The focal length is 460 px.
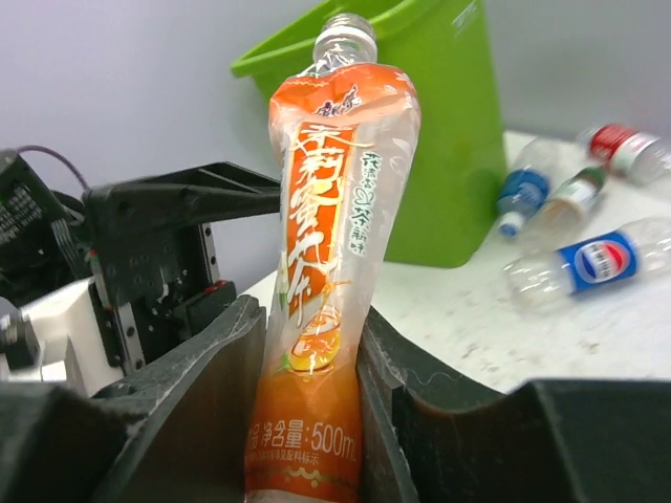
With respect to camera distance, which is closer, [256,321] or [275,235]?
[256,321]

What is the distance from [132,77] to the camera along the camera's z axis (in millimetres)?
682

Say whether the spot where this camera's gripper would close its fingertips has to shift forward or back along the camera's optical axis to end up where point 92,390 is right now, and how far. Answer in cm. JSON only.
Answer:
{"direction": "forward", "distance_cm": 7.0}

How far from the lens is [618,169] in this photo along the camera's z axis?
0.69 m

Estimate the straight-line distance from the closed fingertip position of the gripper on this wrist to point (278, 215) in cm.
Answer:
76.2

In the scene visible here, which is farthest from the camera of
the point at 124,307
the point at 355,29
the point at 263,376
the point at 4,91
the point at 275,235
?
the point at 275,235

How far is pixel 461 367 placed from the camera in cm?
55.8

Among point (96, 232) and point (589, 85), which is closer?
point (96, 232)

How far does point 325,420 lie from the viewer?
0.331ft

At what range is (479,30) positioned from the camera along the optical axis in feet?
2.03

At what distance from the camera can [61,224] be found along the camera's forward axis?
10.59 inches

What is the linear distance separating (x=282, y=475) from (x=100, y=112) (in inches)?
28.64

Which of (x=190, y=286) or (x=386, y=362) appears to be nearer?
(x=386, y=362)

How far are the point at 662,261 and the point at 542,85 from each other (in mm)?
412

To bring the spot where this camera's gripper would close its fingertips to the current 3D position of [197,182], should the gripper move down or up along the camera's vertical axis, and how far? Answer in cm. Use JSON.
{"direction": "up", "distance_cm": 5.9}

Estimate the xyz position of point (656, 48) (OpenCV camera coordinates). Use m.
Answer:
(0.434, -0.275, 0.633)

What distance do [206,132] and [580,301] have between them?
616mm

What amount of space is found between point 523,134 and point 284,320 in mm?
928

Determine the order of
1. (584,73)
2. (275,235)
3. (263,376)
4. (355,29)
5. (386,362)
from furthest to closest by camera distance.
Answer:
(275,235), (584,73), (355,29), (263,376), (386,362)

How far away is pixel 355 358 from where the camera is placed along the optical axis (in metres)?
0.11

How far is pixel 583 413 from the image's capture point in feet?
0.11

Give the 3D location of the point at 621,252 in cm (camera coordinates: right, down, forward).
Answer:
(33.0, 0.1, 54.1)

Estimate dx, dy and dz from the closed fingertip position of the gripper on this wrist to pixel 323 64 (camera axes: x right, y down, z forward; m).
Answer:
(0.006, -0.094, 0.034)

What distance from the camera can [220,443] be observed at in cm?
8.6

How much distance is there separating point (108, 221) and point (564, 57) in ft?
2.57

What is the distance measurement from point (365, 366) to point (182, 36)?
740 millimetres

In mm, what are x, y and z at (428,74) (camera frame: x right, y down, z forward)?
(108, -207, 538)
